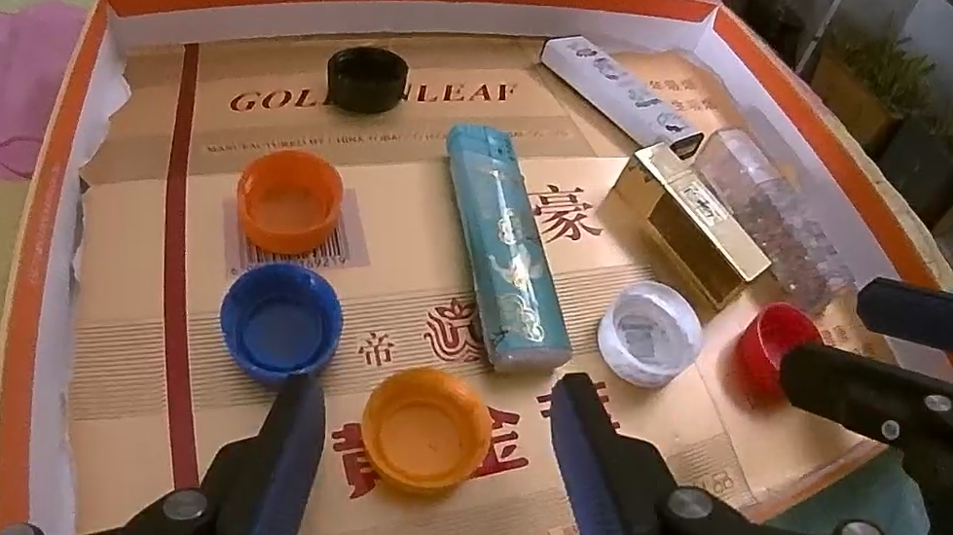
If the items were listed from top to bottom as they appear in the image, would the orange cap near <290, 209> come after the black cap near <367, 80>?
yes
A robot must accept the correct claim about distance to the camera. Which does it accept: the black cap near <367, 80> is nearer or the blue cap near <279, 322> is nearer?
the blue cap is nearer
If the blue cap near <279, 322> tows the white cap near <648, 336> behind it, which way is the pair heading in the image, right or left?
left
Should someone behind the camera, looking the same way, grab the white cap near <648, 336> with their right or left hand if they want to reach across their body?
left
